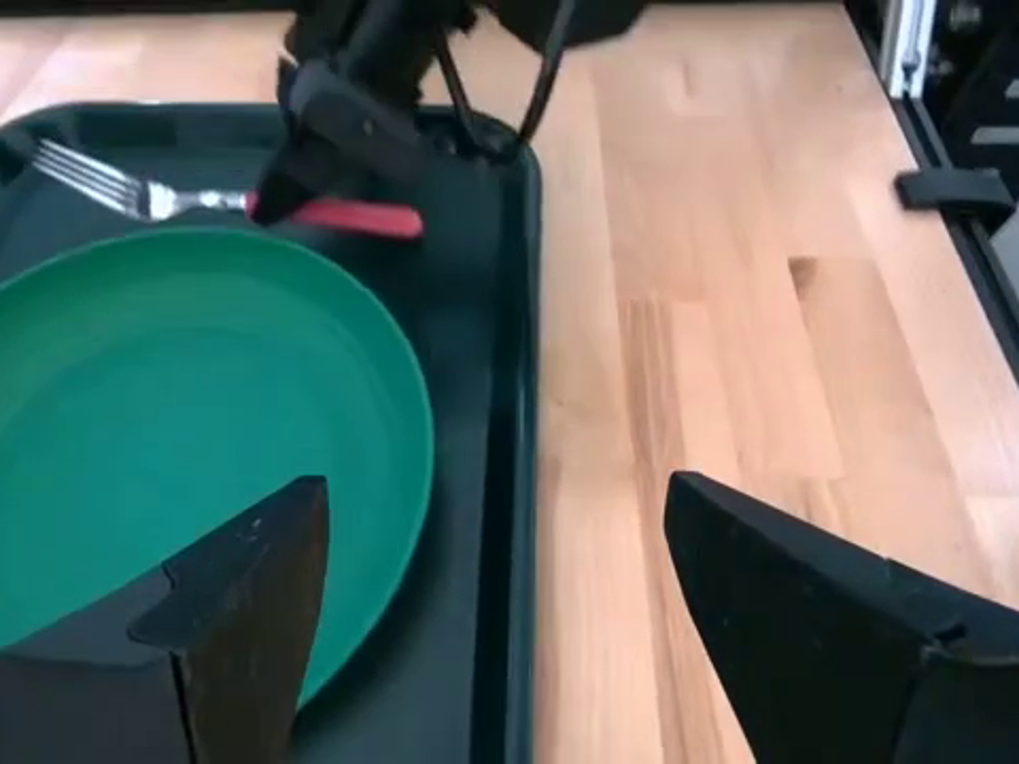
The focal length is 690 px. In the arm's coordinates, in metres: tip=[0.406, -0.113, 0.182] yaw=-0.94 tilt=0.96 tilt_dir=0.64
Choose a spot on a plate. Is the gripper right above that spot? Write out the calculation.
Plate: pixel (115, 467)
Where the gripper would land: (474, 714)
Gap right in the picture: about -0.164 m
Gap up in the picture: about 0.106 m
Picture right, in the arm's axes = (cos(yaw), sin(yaw)) = (cos(-0.94), sin(-0.94)) = (0.590, -0.808)
Picture up, in the arm's axes = (-sin(yaw), cos(yaw)) = (0.808, 0.590)
Move = gap right * picture right + gap up * picture up = -0.164 * (0.590, -0.808) + 0.106 * (0.808, 0.590) = (-0.011, 0.195) m
Goal = tip + move = (0.406, -0.113) + (-0.011, 0.195) = (0.395, 0.082) m
Distance to move = sqrt((-0.011)^2 + 0.195^2) = 0.195 m
Lined up (within 0.02 m)? 0.195 >= 0.02, so no
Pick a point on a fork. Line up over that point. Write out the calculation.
Fork: pixel (209, 202)
Where the gripper would land: (474, 714)
Gap right in the picture: about -0.152 m
Gap up in the picture: about 0.285 m
Picture right, in the arm's axes = (cos(yaw), sin(yaw)) = (cos(-0.94), sin(-0.94)) = (0.590, -0.808)
Picture up, in the arm's axes = (-sin(yaw), cos(yaw)) = (0.808, 0.590)
Move = gap right * picture right + gap up * picture up = -0.152 * (0.590, -0.808) + 0.285 * (0.808, 0.590) = (0.141, 0.291) m
Goal = tip + move = (0.406, -0.113) + (0.141, 0.291) = (0.547, 0.178) m
Distance to move = sqrt(0.141^2 + 0.291^2) = 0.323 m
Already lined up (within 0.02 m)? 0.323 >= 0.02, so no
